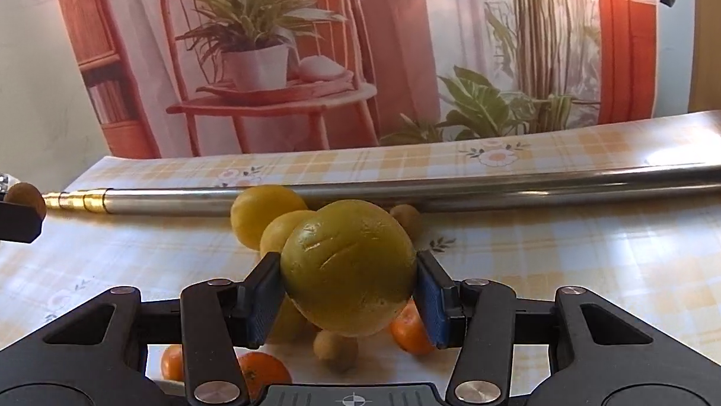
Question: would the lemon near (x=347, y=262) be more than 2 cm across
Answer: yes

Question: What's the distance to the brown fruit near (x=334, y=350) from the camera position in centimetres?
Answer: About 23.5 cm.

